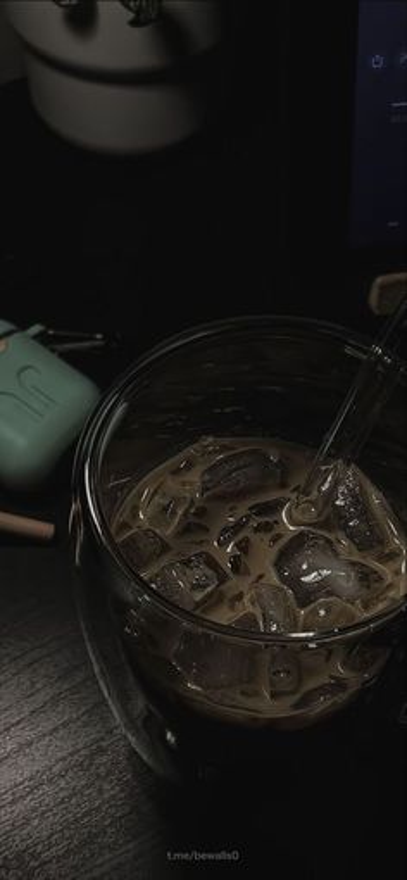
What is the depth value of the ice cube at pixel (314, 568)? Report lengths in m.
Approx. 0.510 m.
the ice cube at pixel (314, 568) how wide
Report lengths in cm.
Approx. 2.2 cm.
